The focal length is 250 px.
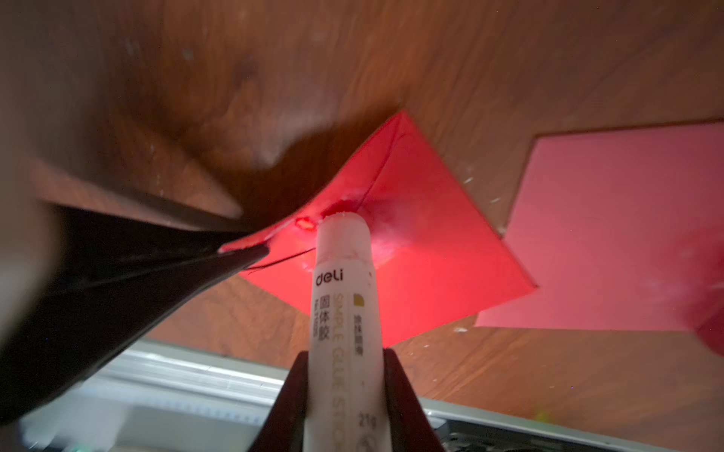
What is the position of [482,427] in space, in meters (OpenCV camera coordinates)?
(0.138, 0.199, 0.263)

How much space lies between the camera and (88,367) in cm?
6.6

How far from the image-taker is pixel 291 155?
98 mm

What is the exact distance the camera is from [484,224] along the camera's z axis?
0.11m

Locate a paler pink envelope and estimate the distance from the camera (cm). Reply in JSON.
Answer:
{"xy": [607, 235], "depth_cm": 11.3}

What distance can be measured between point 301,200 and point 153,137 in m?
0.06

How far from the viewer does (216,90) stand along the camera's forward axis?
8.6cm

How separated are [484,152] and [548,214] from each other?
4.4cm

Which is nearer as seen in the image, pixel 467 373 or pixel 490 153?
pixel 490 153

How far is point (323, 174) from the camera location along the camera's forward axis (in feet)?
0.34

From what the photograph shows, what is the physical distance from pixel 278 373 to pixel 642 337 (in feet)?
0.86

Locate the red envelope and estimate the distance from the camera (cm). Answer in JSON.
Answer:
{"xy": [431, 259], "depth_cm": 12.6}

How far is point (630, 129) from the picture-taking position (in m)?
0.09

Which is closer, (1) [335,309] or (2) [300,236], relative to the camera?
(1) [335,309]

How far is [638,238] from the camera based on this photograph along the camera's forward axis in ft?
0.37

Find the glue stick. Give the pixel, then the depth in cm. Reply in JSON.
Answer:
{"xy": [345, 297], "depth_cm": 8.1}

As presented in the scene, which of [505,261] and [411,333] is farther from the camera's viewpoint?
[411,333]

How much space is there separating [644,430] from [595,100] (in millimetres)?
373

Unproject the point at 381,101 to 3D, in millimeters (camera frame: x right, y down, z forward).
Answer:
(11, -38, 85)

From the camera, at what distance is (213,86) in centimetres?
8.5
